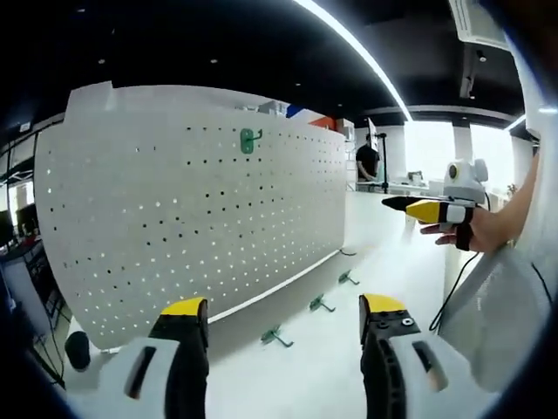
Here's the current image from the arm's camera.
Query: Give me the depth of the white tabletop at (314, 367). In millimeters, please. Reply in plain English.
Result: In camera coordinates, the white tabletop at (314, 367) has a depth of 193mm.
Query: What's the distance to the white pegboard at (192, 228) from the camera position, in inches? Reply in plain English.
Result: The white pegboard at (192, 228) lies at roughly 10.0in from the camera.
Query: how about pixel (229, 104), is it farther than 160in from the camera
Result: Nope
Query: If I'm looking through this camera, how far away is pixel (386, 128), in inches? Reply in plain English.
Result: In this image, the depth of pixel (386, 128) is roughly 178.3in.
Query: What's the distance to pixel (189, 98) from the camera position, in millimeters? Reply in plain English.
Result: In camera coordinates, pixel (189, 98) has a depth of 2130mm.
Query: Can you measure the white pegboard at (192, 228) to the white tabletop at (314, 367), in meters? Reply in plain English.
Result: The real-world distance between the white pegboard at (192, 228) and the white tabletop at (314, 367) is approximately 0.274m.
